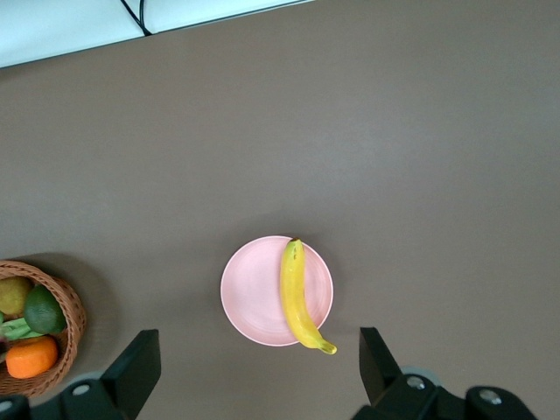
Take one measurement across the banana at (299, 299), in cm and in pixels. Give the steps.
Physical size: about 16.8 cm
Opposite edges: (284, 251), (315, 347)
Size in the image = sqrt((315 - 284)^2 + (347 - 251)^2) = 101 px
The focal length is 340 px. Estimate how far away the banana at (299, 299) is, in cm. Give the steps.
Distance from the camera = focal length * physical size / size in the image = 340 * 16.8 / 101 = 56.6 cm
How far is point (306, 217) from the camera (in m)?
0.604
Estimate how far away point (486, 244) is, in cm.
59.0
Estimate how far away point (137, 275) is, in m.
0.627
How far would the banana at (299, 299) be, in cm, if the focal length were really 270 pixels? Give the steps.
Distance from the camera = focal length * physical size / size in the image = 270 * 16.8 / 101 = 44.9 cm
